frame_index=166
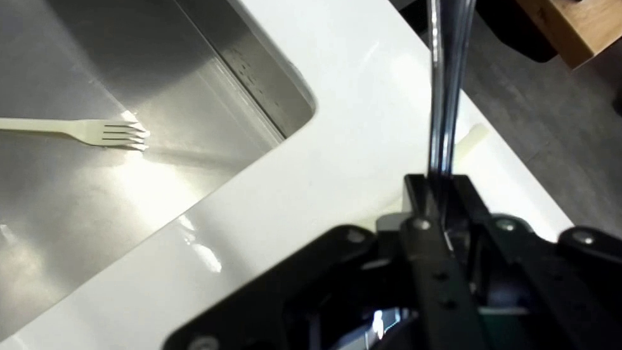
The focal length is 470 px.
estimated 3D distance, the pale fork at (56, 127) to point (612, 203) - 140.8 centimeters
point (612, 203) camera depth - 129.6 centimeters
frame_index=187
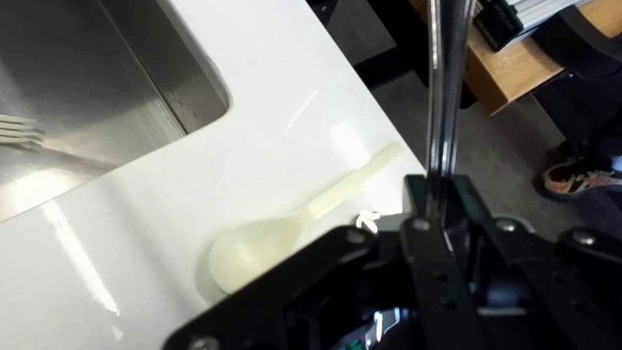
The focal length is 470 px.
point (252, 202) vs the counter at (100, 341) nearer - the counter at (100, 341)
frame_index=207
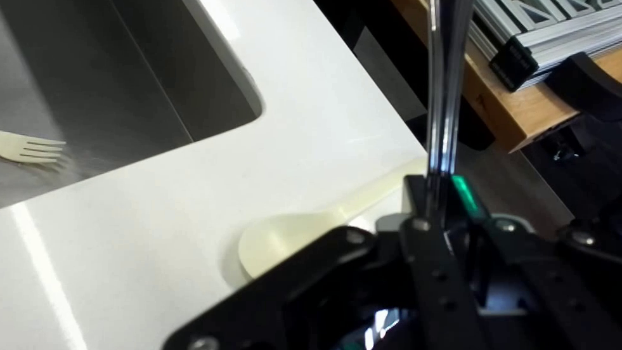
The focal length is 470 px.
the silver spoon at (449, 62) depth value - 14.3 centimeters
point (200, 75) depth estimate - 37.7 centimeters
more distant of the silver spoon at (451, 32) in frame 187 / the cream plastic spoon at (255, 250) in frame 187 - the cream plastic spoon
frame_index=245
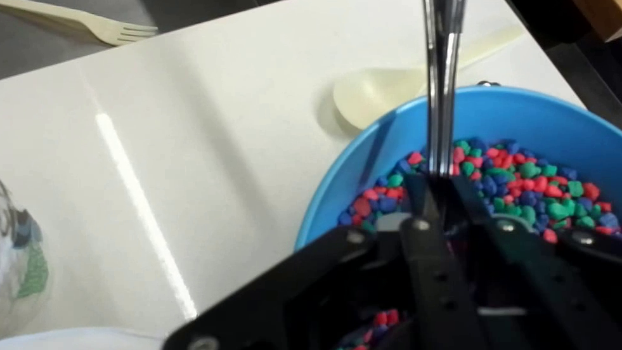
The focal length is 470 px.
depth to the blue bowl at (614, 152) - 17.8 centimeters
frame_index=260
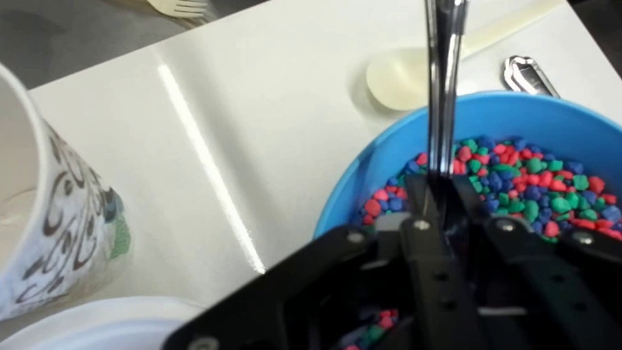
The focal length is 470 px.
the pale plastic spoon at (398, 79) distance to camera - 25.1 centimeters
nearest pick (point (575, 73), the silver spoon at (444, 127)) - the silver spoon at (444, 127)
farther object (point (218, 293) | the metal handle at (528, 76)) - the metal handle at (528, 76)
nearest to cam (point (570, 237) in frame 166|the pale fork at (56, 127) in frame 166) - point (570, 237) in frame 166
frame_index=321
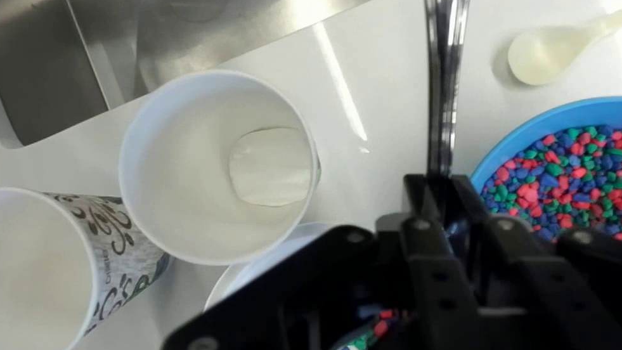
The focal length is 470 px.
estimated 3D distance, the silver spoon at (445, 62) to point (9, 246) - 25.4 centimeters
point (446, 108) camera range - 15.1 centimeters
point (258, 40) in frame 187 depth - 30.9 centimeters
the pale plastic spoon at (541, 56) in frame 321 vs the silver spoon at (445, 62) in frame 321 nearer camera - the silver spoon
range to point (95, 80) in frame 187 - 44.2 centimeters
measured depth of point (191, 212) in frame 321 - 25.3 centimeters
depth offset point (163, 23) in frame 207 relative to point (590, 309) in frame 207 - 31.9 centimeters
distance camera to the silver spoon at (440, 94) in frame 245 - 15.3 centimeters
